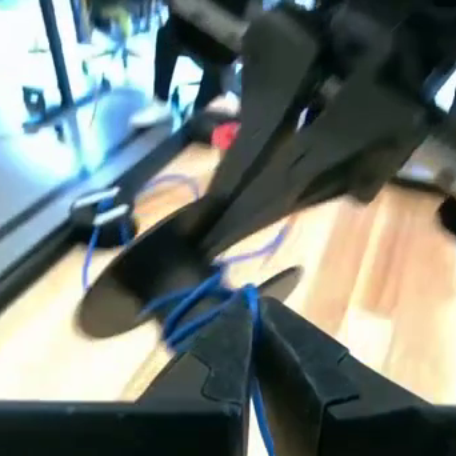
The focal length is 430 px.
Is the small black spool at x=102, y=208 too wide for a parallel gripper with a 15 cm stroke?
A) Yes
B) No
B
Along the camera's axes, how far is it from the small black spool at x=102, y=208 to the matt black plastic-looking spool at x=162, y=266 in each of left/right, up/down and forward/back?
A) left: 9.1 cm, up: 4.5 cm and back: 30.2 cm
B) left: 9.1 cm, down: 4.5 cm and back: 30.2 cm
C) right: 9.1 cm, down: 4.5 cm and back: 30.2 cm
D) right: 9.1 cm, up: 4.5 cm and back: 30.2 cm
C
